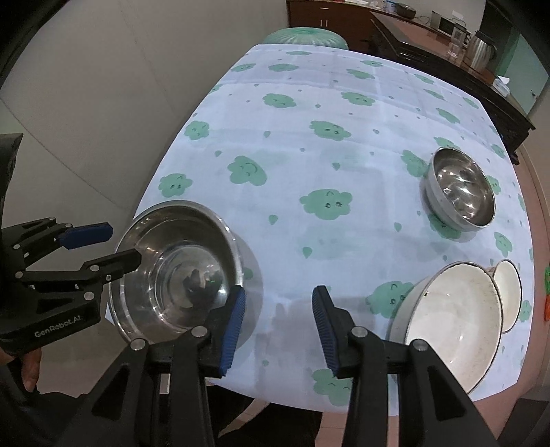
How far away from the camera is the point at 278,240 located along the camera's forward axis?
258 mm

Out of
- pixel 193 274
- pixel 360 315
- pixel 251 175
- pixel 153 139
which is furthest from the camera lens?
pixel 153 139

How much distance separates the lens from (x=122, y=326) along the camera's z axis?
175 mm

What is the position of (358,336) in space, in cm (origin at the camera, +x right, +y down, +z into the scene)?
(3.1, 3.9, 7.1)

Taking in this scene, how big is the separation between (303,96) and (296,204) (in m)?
0.242

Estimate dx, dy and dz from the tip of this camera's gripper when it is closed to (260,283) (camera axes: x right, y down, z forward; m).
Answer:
(-0.020, 0.018, 0.113)

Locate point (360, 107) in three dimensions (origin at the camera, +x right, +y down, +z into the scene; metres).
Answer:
(0.158, -0.244, 0.323)

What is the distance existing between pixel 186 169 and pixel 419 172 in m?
0.376

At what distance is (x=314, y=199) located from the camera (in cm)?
27.0

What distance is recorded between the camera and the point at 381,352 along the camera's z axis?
0.201ft

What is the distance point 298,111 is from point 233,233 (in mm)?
246

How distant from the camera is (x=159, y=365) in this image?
61mm

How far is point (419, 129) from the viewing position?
298 millimetres

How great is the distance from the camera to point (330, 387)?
0.184 m

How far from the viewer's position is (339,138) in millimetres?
299

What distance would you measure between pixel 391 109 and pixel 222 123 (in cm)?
32.9

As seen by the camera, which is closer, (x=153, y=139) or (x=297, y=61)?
(x=297, y=61)

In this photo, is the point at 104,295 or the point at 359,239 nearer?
the point at 359,239

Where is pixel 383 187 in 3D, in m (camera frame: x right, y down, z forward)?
(0.151, -0.069, 0.266)

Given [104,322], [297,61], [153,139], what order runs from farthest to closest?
[153,139] > [104,322] > [297,61]

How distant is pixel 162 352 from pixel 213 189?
259 mm

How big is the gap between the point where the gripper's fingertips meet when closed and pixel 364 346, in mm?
71

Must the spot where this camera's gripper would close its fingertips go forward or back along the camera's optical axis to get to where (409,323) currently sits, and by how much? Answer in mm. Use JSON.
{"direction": "forward", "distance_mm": 21}

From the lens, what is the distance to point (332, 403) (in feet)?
0.569

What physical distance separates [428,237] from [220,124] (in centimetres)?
38.7

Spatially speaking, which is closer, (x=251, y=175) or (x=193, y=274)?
(x=193, y=274)

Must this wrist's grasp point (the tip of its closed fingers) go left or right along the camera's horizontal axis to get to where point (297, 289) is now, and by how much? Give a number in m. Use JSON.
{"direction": "right", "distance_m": 0.022}
